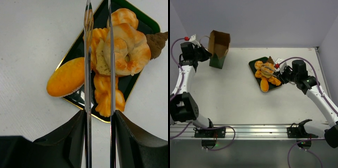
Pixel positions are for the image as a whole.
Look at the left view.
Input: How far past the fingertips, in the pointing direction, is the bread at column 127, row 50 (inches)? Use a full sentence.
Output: Along the tool axis, the bread at column 127, row 50 sits beyond the tool tip by 6.7 in.
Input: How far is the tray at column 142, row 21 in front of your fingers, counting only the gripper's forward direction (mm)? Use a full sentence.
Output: The approach depth from the fingertips to the tray at column 142, row 21 is about 337 mm.
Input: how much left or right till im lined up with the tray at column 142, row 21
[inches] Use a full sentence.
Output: To line the gripper up with the tray at column 142, row 21, it needs to move 4.8 in to the right.
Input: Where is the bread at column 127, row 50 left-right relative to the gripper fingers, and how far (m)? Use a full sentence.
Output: The left/right displacement of the bread at column 127, row 50 relative to the tool tip is 0.056 m to the right.
